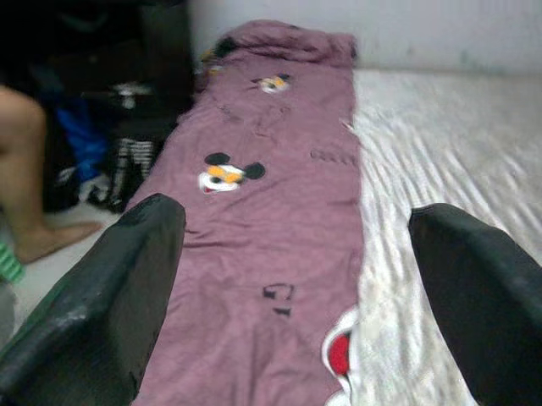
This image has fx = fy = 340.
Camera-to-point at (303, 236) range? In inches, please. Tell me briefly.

Approximately 22.0 inches.

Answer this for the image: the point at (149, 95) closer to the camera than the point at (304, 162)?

No

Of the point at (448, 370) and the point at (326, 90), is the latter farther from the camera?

Yes

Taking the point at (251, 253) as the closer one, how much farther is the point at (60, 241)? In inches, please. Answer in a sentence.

My estimate is 19.5 inches.

